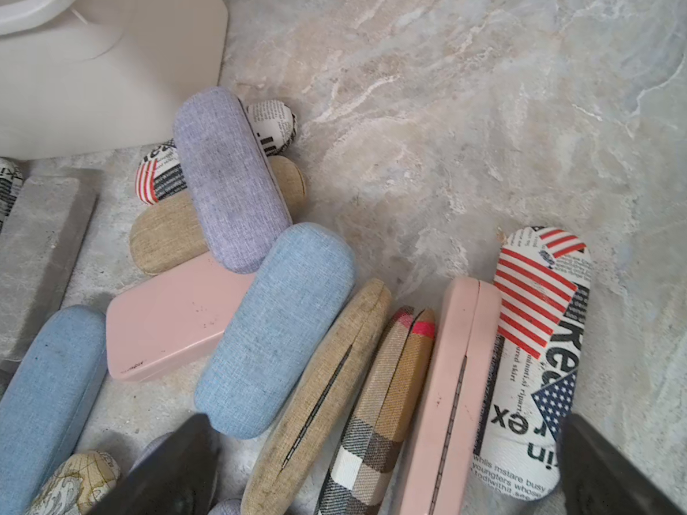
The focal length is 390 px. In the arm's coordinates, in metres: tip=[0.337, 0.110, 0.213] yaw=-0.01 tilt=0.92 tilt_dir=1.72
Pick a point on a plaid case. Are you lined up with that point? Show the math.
Plaid case: pixel (352, 492)
Spot straight below the gripper: (430, 418)
Gap right in the picture ≈ -0.047 m
Gap up in the picture ≈ -0.035 m
Picture right, in the arm's axes = (cos(yaw), sin(yaw)) = (cos(-0.01), sin(-0.01)) = (1.000, -0.010)
Picture up, in the arm's axes = (-sin(yaw), cos(yaw)) = (0.010, 1.000)
Move = gap right × picture right + gap up × picture up = -0.047 × (1.000, -0.010) + (-0.035) × (0.010, 1.000) = (-0.047, -0.035) m
New position = tip + move = (0.337, 0.110) + (-0.047, -0.035) = (0.290, 0.075) m
Length of the move = √((-0.047)² + (-0.035)²) = 0.059 m
Lined up (within 0.02 m)? 0.059 ≥ 0.02, so no
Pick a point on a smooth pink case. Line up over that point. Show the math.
Smooth pink case: pixel (168, 319)
Spot straight below the gripper: (430, 418)
Gap right in the picture ≈ -0.210 m
Gap up in the picture ≈ 0.062 m
Picture right, in the arm's axes = (cos(yaw), sin(yaw)) = (cos(-0.01), sin(-0.01)) = (1.000, -0.010)
Picture up, in the arm's axes = (-sin(yaw), cos(yaw)) = (0.010, 1.000)
Move = gap right × picture right + gap up × picture up = -0.210 × (1.000, -0.010) + 0.062 × (0.010, 1.000) = (-0.209, 0.064) m
New position = tip + move = (0.337, 0.110) + (-0.209, 0.064) = (0.128, 0.174) m
Length of the move = √((-0.209)² + 0.064²) = 0.219 m
Lined up to begin with (within 0.02 m)? 0.219 ≥ 0.02, so no
